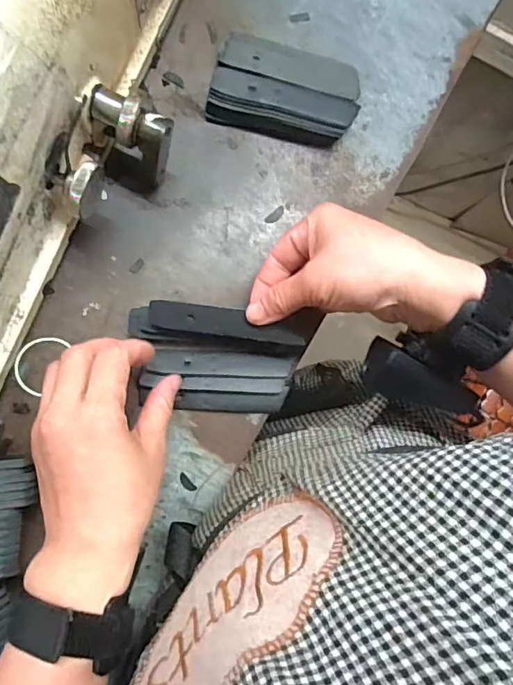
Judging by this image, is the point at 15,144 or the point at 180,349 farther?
the point at 180,349

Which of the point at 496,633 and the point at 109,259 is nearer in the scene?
the point at 496,633

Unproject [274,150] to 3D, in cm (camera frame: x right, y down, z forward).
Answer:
(1.3, -14.2, 37.9)

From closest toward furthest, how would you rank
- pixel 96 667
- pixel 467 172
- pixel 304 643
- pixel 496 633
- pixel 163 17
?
1. pixel 496 633
2. pixel 304 643
3. pixel 96 667
4. pixel 163 17
5. pixel 467 172

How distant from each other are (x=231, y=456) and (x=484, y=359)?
0.182 m

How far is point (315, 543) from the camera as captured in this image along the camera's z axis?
8.28 inches

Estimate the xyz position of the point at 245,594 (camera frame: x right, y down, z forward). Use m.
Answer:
(-0.005, 0.105, 0.215)

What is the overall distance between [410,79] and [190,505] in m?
0.359

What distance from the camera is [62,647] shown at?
0.239m

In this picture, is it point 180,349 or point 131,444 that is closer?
point 131,444

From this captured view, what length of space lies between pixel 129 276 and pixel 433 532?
0.268 meters

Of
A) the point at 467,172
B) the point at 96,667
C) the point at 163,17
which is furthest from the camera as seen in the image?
the point at 467,172

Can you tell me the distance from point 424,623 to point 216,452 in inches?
8.98

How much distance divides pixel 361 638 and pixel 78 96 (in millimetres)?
304

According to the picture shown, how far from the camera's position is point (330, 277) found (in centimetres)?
29.0

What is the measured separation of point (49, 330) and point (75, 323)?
0.018 meters

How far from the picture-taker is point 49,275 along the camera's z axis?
1.139 feet

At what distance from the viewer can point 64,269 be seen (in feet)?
1.179

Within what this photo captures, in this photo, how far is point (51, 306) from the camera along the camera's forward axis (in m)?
0.358

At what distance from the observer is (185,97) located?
0.373m

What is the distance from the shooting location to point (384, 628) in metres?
0.159

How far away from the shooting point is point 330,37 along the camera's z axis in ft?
1.266

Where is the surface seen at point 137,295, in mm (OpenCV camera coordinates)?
(-84, -33, 363)
